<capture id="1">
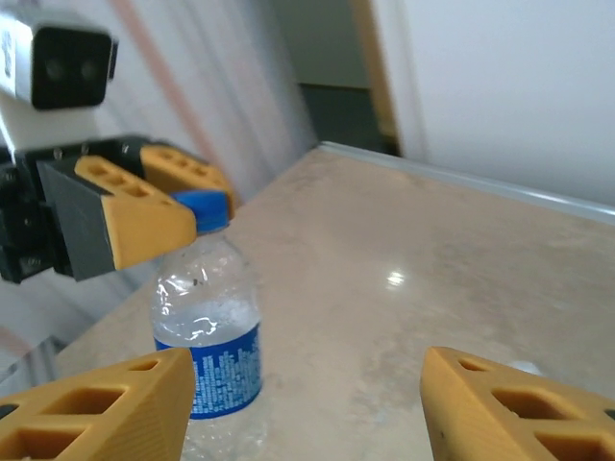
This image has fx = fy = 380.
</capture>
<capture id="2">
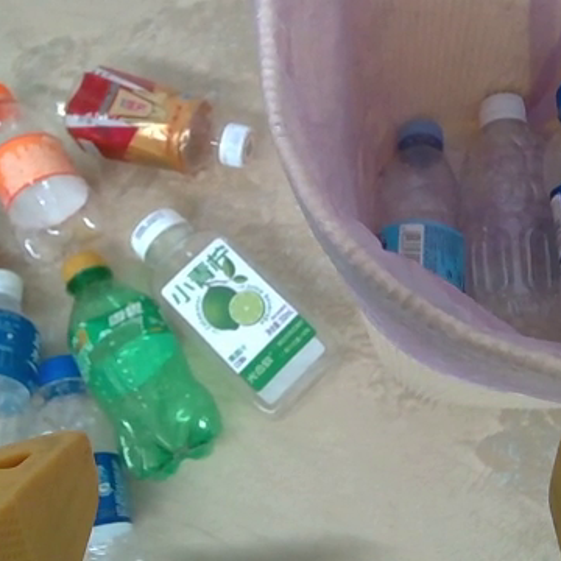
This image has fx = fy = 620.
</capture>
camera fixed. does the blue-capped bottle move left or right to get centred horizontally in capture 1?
right
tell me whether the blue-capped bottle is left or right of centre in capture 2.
right
